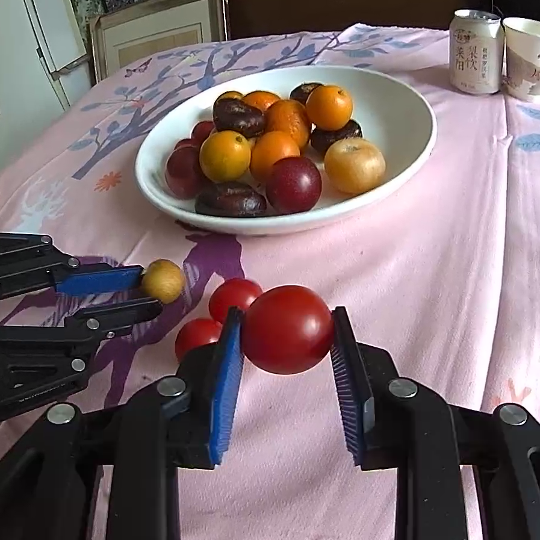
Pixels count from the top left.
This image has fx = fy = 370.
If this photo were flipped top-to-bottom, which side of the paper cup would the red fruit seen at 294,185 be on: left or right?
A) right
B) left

B)

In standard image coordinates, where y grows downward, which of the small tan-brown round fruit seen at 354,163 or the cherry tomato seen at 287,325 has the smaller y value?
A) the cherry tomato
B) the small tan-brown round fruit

B)

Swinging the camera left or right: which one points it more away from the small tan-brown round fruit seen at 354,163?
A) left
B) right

A)

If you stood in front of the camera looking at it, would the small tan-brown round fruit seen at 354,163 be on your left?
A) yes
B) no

A)

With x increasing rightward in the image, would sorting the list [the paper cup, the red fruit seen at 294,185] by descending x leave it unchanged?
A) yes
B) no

A)

